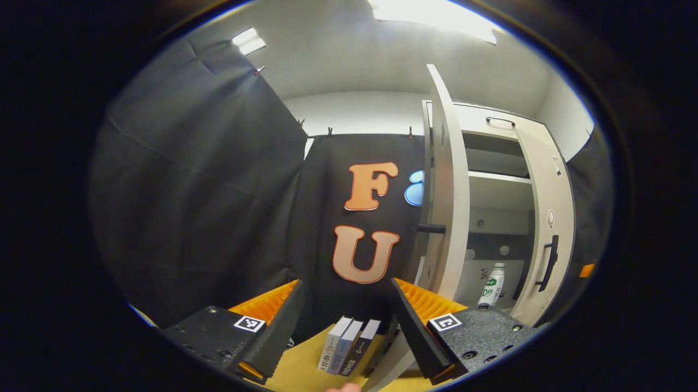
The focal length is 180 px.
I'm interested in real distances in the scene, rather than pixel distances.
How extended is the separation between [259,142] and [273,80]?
149.9 cm

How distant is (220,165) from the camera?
0.452 metres

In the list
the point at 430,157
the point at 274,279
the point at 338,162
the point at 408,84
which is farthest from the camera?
the point at 408,84

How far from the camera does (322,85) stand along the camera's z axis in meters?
1.465

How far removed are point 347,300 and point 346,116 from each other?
5.056 feet

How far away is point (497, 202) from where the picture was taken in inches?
18.78

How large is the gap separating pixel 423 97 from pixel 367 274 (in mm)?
1679

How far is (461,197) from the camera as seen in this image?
13.7 centimetres

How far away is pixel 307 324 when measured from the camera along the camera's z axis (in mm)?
758

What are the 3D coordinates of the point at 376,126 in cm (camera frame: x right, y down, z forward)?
(22.0, -63.3, 121.5)

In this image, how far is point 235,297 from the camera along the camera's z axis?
48.9 centimetres

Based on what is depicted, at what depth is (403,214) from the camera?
812 millimetres

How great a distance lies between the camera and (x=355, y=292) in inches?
30.71

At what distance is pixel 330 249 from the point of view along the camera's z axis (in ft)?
2.836

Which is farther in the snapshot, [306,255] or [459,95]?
[459,95]

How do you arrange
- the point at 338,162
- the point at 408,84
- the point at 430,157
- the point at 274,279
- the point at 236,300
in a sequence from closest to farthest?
the point at 430,157, the point at 236,300, the point at 274,279, the point at 338,162, the point at 408,84

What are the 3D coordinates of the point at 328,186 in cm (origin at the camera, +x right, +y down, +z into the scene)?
(-10.9, -7.8, 95.5)

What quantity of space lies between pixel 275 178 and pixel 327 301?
0.786 meters

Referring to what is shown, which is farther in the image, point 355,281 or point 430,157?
point 355,281

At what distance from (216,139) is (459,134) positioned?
617mm

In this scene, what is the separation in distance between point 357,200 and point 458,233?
763 mm

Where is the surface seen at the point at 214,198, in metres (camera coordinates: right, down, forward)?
(-0.434, -0.002, 0.445)

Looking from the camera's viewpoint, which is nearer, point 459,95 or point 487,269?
point 487,269
